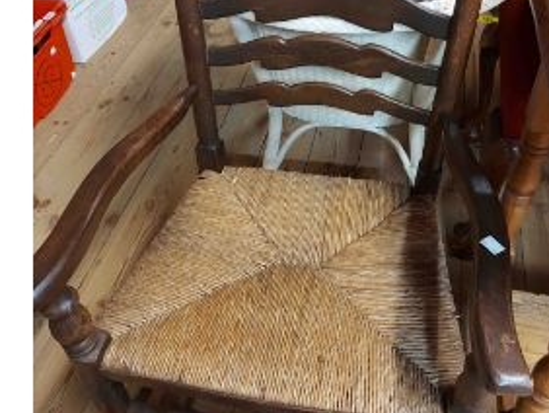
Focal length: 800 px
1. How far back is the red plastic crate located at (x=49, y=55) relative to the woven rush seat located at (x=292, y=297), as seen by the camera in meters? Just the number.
0.816
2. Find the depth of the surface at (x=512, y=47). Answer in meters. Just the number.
1.548
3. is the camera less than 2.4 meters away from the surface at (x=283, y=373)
yes
